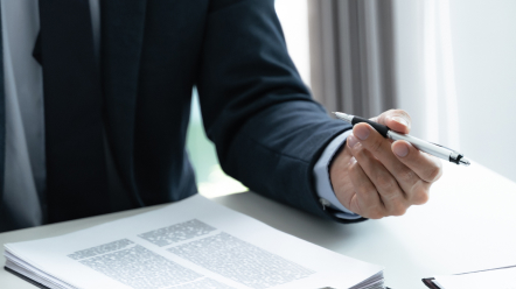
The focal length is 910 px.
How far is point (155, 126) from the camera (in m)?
1.260
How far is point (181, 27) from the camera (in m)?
1.227
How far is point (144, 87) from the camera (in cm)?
123.7
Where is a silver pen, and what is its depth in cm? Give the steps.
Location: (409, 139)
Edge pixels: (333, 112), (469, 162)
Apparent size = sqrt((469 - 333)^2 + (162 - 112)^2) = 145 px
Real size ≈ 13.5 cm
Depth = focal length * real size / apparent size = 910 * 13.5 / 145 = 84.7 cm
